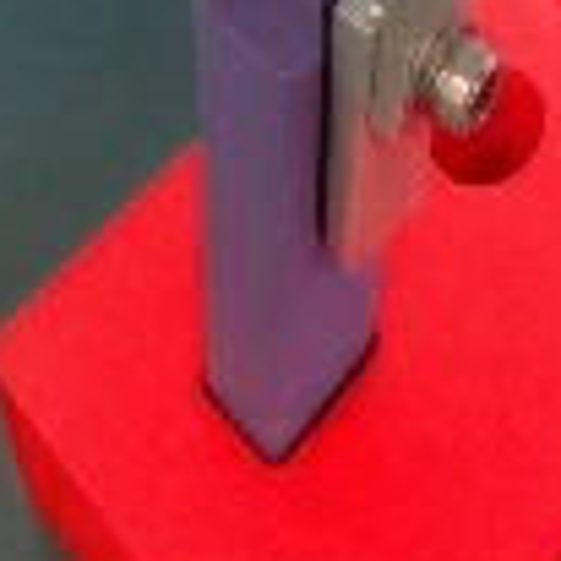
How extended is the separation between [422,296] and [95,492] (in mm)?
80

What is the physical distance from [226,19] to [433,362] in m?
0.082

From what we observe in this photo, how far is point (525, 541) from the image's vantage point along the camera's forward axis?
0.159 m

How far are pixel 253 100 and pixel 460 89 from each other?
0.100ft

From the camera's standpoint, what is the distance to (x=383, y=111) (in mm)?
121

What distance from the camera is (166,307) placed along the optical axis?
0.183 metres

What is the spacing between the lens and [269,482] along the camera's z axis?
0.548ft

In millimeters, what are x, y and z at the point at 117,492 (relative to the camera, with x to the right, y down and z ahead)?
(-31, 30, 157)

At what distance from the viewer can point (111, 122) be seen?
271 mm

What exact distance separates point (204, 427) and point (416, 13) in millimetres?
84

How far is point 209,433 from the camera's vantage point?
0.563 ft

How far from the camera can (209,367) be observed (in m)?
0.171

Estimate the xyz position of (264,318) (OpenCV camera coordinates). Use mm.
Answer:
(-3, 5, 150)

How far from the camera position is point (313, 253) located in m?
0.146

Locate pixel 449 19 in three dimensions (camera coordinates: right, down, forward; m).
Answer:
(0.022, -0.025, 0.112)

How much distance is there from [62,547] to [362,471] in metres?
0.080

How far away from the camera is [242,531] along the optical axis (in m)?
0.158

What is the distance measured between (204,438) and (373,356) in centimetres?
4.0
